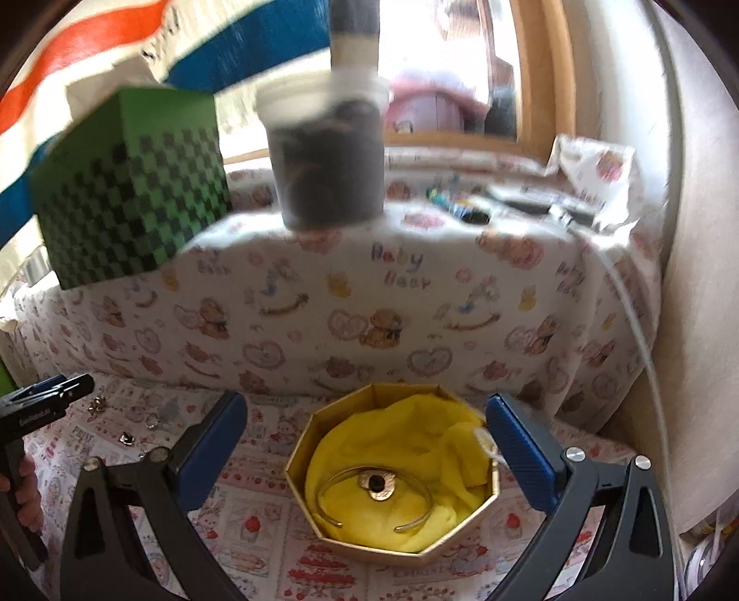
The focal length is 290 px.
- true distance the surface at (578, 295) to the surface at (393, 229): 14.5 centimetres
- the surface at (305, 486)-to-surface at (233, 471) depth gap: 3.0 centimetres
- the surface at (369, 348) vs the surface at (469, 483) nearer: the surface at (469, 483)
- the surface at (578, 295) depth: 16.6 centimetres
- true distance the surface at (233, 471) to the surface at (305, 486): 7.4 centimetres
- the surface at (341, 275) range from camera: 17.2 centimetres
- the surface at (393, 229) depth: 16.7 centimetres
